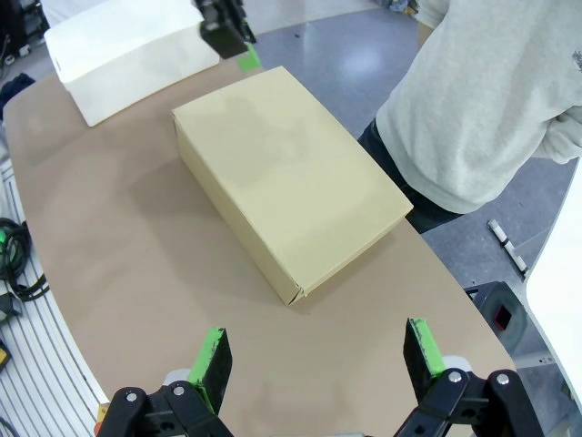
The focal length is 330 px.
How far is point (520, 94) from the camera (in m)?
0.422
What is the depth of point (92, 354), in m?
0.422
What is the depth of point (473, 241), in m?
1.639
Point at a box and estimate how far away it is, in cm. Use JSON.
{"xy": [302, 195], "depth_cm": 44.1}
